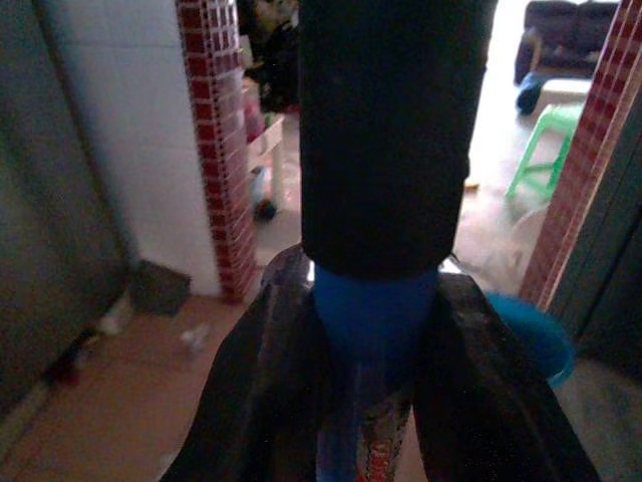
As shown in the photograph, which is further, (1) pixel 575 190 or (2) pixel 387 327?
(1) pixel 575 190

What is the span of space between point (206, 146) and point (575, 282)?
96.5cm

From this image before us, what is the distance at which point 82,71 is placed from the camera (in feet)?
3.200

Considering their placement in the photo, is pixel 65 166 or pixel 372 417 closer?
pixel 372 417

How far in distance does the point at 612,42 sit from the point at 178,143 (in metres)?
0.993

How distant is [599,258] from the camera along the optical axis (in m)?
0.960

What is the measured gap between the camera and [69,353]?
40.97 inches

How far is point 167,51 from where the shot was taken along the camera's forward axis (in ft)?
2.940

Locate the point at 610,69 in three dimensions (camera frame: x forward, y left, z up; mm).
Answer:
(868, -611, 347)

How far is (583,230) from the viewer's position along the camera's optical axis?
94.2 cm

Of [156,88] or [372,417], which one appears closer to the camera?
[372,417]

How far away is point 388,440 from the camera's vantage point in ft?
0.291

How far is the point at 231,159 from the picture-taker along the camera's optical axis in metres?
1.054

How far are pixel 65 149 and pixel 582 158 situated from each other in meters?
1.195

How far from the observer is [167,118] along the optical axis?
3.222 ft

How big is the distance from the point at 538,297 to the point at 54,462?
1195 millimetres

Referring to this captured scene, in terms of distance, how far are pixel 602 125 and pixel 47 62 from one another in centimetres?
119.9

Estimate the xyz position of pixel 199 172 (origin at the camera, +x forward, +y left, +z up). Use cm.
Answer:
(103.7, 30.5, 15.8)

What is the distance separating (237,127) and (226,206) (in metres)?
0.210

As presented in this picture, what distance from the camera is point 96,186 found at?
106.3cm

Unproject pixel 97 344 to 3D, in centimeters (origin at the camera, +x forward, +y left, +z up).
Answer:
(108.9, 58.9, -29.2)
